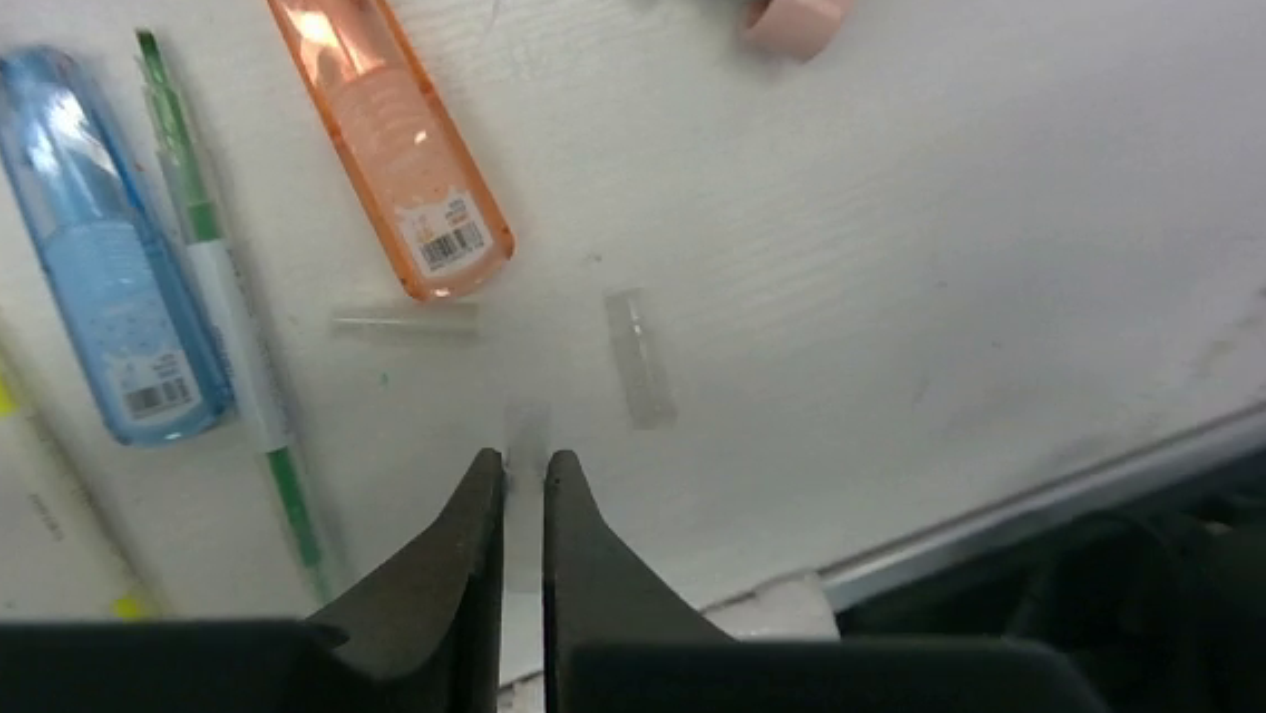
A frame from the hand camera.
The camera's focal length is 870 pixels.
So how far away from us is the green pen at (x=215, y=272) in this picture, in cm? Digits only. 18.7
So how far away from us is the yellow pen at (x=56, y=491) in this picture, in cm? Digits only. 19.7
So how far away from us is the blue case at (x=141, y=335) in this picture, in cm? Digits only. 18.3
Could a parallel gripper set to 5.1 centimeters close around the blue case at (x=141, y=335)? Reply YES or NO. YES
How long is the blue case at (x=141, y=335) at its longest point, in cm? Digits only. 8.5
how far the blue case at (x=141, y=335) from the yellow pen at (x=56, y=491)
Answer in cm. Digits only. 4.6
